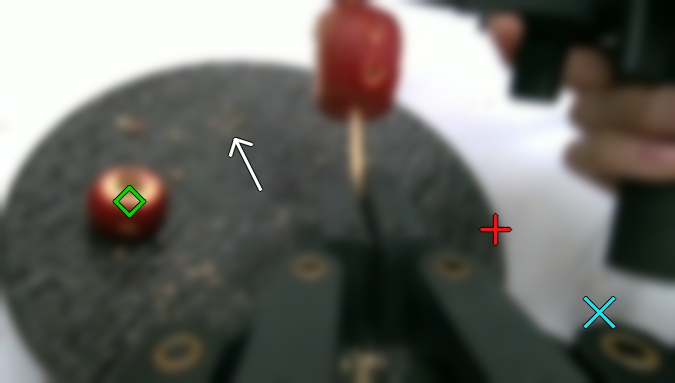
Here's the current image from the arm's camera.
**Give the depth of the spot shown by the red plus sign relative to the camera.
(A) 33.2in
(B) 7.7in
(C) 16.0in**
(B) 7.7in

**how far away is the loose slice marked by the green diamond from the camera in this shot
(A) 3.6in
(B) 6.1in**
(B) 6.1in

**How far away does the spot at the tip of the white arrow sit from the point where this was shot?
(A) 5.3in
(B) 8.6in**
(B) 8.6in

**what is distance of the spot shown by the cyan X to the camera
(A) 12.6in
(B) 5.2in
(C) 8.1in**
(C) 8.1in

